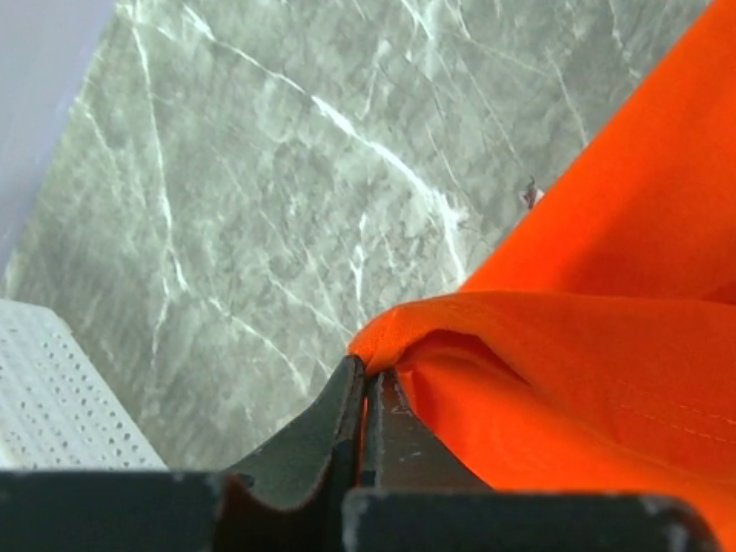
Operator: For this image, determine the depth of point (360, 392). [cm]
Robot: 11.9 cm.
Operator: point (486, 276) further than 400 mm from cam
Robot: No.
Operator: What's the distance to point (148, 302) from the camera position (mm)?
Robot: 389 mm.
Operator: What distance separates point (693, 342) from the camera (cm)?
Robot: 19.2 cm.
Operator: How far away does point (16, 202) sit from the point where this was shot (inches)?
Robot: 18.0 in.
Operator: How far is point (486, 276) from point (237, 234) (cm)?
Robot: 15.3 cm.
